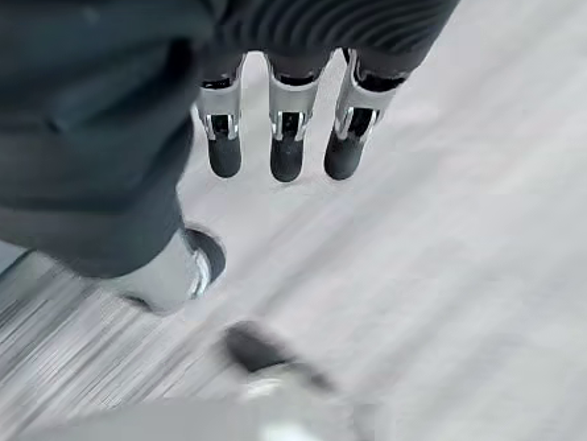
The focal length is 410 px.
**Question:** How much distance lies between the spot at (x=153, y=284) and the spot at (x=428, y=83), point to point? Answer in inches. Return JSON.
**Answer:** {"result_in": 27.3}

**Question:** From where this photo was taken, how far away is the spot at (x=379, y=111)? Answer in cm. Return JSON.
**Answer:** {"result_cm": 14.7}

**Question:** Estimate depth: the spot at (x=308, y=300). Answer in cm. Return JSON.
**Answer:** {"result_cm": 61.3}

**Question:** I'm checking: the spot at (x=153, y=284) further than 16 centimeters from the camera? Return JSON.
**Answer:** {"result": false}

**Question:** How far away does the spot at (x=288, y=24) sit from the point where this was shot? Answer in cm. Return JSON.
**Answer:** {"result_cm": 7.6}

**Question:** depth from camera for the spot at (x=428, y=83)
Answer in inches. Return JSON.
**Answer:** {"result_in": 27.8}

